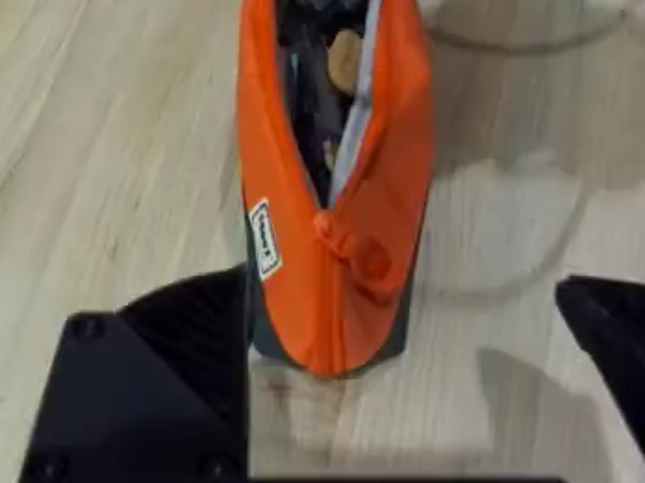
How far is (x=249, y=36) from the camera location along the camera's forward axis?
304 mm

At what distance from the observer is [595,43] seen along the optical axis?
41.1 centimetres

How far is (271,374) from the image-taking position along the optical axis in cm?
35.2

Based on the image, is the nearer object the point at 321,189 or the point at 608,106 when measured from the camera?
the point at 321,189

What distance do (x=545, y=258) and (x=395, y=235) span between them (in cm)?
10.6

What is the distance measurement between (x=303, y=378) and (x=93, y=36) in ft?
0.883

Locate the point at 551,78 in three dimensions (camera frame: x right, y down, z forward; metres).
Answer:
(0.131, -0.094, 0.405)

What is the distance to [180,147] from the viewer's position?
1.330ft

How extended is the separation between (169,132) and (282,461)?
20.6 cm

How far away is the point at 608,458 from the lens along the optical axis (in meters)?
0.330

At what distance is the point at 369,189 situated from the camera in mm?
289

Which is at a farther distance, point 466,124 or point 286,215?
point 466,124

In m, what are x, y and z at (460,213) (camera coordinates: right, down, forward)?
(0.074, -0.015, 0.378)

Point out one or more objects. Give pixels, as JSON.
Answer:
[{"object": "bag", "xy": [330, 184]}]

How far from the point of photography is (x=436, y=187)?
38.4cm

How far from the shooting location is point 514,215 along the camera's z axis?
0.376 meters

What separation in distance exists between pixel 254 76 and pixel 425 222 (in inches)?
5.22

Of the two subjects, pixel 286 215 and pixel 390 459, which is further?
pixel 390 459
